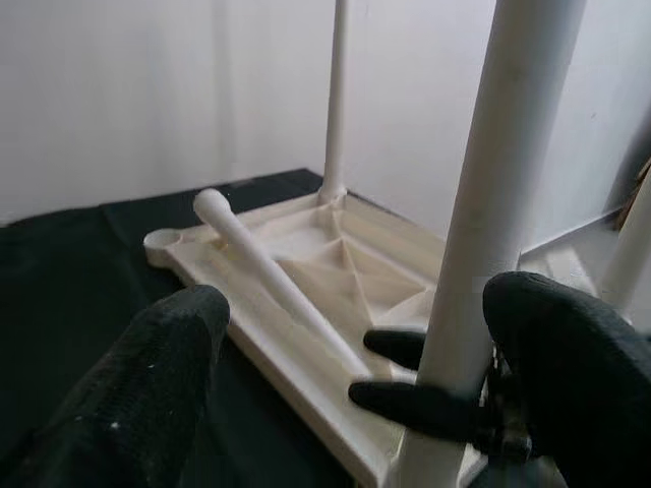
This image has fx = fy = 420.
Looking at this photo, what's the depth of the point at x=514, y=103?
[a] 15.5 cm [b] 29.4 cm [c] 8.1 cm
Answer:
a
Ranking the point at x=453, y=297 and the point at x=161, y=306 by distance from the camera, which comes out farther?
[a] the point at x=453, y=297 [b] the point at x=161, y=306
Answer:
a
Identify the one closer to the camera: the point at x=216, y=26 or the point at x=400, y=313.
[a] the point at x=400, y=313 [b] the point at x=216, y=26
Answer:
a
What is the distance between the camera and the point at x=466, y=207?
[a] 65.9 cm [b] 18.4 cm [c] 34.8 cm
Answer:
b
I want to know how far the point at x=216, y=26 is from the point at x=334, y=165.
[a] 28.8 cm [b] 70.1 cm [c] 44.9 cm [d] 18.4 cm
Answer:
a
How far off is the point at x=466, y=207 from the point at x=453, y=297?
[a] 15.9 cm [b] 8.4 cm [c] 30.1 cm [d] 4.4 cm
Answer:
d
